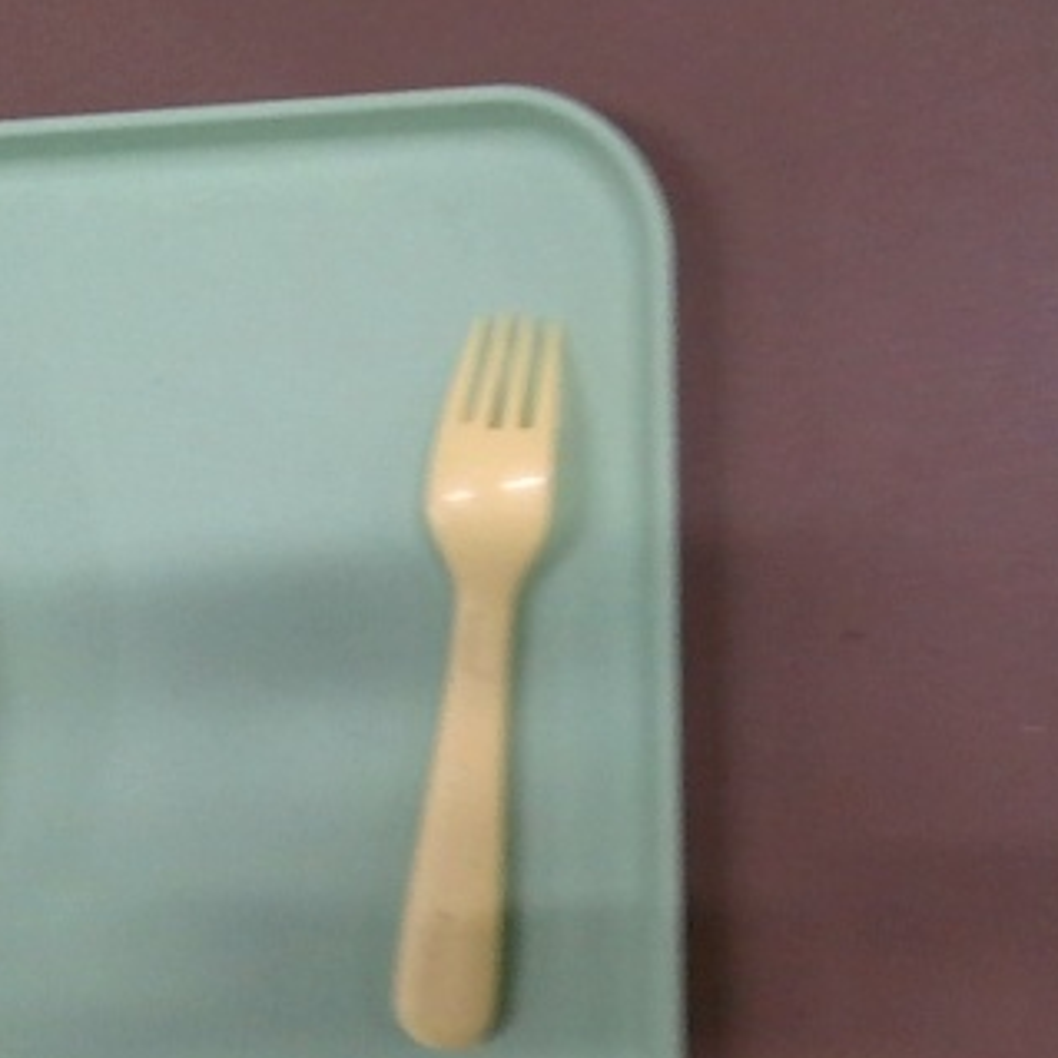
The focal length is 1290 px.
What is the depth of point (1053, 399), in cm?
25.3
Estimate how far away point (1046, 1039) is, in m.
0.270
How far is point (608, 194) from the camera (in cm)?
25.7
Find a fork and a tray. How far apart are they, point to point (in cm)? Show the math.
Fork: pixel (499, 439), depth: about 26.3 cm
Tray: pixel (77, 393), depth: about 28.0 cm
Gap in the image plane: about 9.5 cm
Depth gap = 28.0 - 26.3 = 1.7 cm
Straight-line distance = sqrt(gap in the image plane^2 + depth gap^2) = sqrt(9.5^2 + 1.7^2) = 9.7 cm
